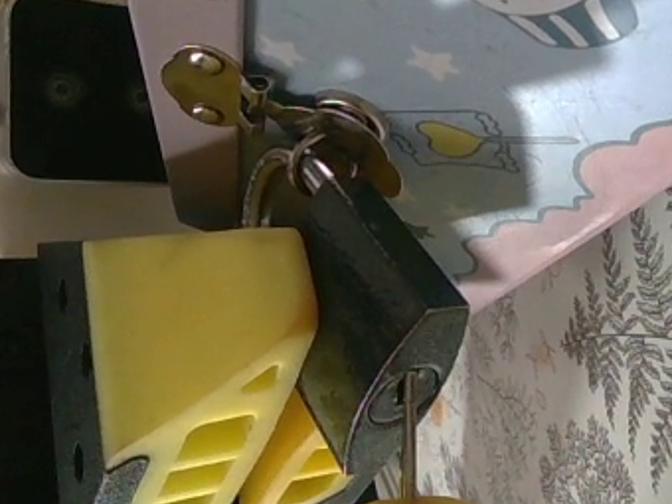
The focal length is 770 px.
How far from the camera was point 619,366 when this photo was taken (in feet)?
0.702

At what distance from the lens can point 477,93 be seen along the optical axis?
96mm

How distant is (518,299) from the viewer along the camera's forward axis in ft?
0.952

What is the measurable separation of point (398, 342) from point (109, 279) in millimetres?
47

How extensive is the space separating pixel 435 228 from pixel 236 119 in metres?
0.038

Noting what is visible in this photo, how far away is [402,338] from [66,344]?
0.062 m

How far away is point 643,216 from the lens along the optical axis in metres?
0.199

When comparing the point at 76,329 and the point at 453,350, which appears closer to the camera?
the point at 453,350

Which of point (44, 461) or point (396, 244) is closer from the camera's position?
point (396, 244)

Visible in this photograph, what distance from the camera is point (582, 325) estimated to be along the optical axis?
0.238 metres

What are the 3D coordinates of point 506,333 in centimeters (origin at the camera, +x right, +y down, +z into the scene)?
(6.8, 3.2, 30.4)

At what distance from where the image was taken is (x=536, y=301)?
10.80 inches

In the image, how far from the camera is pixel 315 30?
0.302 ft

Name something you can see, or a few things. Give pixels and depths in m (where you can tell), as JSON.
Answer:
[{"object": "key", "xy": [410, 445]}, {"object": "small black padlock", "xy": [370, 287], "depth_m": 0.098}]

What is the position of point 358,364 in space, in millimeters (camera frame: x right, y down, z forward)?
(3, 14, 100)

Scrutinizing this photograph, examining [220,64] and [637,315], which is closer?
[220,64]

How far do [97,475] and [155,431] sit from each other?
1.3cm

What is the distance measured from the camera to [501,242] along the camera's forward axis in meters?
0.128
